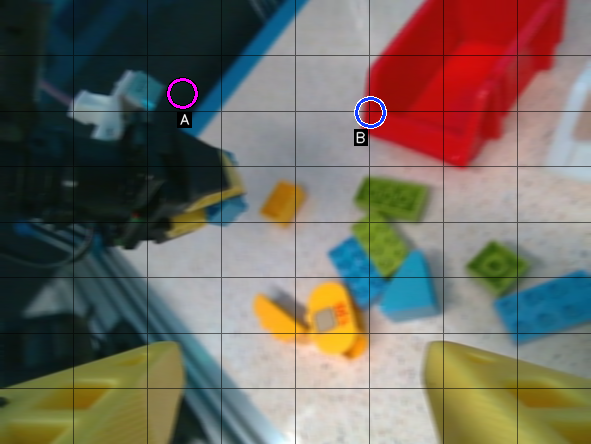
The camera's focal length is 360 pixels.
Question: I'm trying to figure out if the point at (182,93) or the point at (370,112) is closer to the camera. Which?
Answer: The point at (370,112)

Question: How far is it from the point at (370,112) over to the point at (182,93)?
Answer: 15.6 inches

